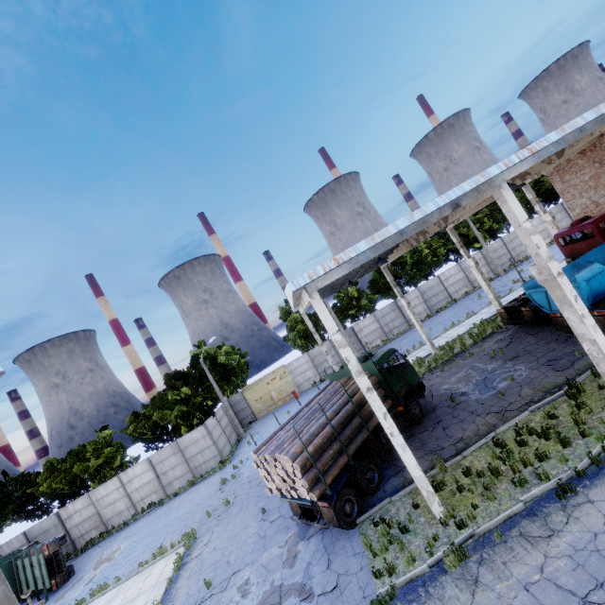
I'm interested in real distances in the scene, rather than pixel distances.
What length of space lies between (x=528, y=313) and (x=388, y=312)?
18877 millimetres

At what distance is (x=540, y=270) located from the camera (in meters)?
9.88

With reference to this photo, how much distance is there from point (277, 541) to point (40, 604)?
18572mm

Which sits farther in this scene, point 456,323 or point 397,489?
point 456,323

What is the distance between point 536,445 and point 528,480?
151 centimetres

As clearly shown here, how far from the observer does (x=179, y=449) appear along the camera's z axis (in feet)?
85.7

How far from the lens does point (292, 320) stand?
4344cm

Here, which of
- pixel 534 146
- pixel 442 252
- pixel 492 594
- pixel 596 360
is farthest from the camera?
pixel 442 252

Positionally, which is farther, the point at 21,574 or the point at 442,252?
the point at 442,252

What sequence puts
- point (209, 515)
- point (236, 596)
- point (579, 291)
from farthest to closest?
point (209, 515)
point (579, 291)
point (236, 596)

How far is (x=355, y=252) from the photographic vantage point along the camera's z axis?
870 centimetres

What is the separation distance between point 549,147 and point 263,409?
31224 millimetres

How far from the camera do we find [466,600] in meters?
6.68

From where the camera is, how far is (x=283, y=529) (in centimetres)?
1270

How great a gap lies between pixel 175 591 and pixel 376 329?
28.4 meters

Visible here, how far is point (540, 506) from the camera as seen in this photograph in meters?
7.69

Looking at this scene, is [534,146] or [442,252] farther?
[442,252]

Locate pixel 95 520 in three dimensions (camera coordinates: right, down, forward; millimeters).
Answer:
(-17395, 18267, 25359)

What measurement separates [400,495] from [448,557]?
131 inches

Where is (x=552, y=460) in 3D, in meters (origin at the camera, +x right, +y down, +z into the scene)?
(7.26, 4.60, 8.78)

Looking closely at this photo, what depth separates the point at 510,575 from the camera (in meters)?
6.68

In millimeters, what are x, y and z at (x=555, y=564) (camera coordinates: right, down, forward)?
(5358, 5559, 6410)

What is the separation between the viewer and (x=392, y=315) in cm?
3584
